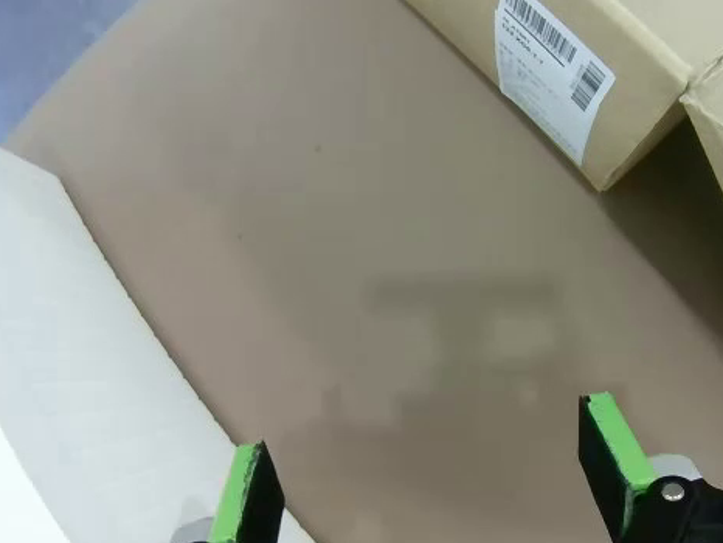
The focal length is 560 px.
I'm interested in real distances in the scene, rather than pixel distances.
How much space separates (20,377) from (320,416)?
0.140m

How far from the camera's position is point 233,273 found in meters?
0.274

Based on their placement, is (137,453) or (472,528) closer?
(137,453)

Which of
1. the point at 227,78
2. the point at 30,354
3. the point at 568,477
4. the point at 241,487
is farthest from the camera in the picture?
the point at 227,78

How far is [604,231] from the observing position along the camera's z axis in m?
0.238

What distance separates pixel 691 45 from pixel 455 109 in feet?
0.422

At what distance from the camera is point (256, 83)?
0.281 meters

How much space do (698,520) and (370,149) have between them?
218 mm

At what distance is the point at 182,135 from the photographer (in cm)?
28.8

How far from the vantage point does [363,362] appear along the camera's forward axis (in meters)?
0.256

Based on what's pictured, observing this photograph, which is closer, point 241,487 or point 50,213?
point 241,487

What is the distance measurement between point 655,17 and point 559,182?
10.5 cm

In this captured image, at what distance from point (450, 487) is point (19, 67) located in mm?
1920

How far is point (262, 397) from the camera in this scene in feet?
0.868

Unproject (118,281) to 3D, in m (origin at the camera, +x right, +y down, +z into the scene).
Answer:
(-0.131, 0.006, 0.285)

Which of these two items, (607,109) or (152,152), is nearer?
(607,109)

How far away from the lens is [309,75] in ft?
0.902

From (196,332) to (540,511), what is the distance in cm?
18.7

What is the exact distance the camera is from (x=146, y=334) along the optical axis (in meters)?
0.267

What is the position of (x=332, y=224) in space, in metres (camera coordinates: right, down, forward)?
(-0.014, -0.022, 0.265)

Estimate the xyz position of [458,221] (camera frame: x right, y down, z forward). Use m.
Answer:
(0.044, -0.023, 0.253)

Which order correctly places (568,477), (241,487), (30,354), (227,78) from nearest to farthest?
(241,487), (30,354), (568,477), (227,78)

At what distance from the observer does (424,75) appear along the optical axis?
26.2 centimetres
